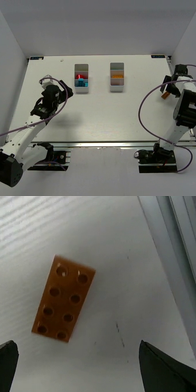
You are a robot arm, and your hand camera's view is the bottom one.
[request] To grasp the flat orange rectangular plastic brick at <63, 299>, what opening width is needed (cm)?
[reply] 3.2 cm
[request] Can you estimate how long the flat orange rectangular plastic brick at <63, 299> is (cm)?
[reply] 6.3 cm
